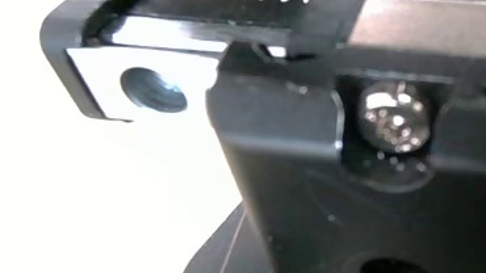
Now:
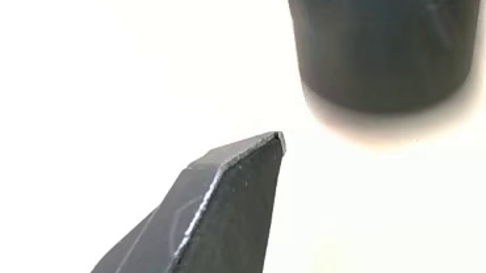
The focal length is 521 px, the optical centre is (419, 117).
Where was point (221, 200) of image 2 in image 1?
on the gripper
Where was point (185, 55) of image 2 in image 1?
[163, 255]
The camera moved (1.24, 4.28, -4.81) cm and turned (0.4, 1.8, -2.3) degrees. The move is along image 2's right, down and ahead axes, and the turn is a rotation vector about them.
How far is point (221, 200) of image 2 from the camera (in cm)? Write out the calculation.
Same point in image 1: it moves with the camera, so can't triangulate
Estimated depth ~ 7.1 cm
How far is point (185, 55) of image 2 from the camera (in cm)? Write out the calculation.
Same point in image 1: (163, 255)
Lens distortion: small
Corrected for the turn = (163, 255) rotated by (-0.4, -1.8, 2.3) degrees = (136, 250)
Disparity in y = 250 - 55 = 195 px
Pixels from centre = 250 - 117 = 133 px
Depth = (focal length * move down - pixels from centre * move ahead) / disparity = (521 * 4.28 - 133 * (-4.81)) / 195 = (2229.88 - (-639.73)) / 195 = 2869.61 / 195 = 14.7 cm
